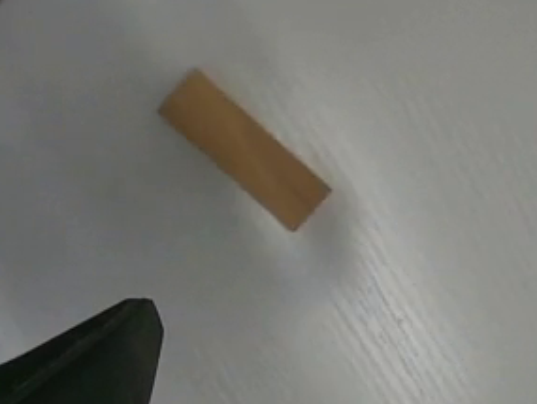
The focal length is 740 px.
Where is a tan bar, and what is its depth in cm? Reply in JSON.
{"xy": [245, 150], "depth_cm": 30.5}
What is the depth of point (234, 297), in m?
0.318
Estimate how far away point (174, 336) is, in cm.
31.4
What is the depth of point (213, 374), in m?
0.319
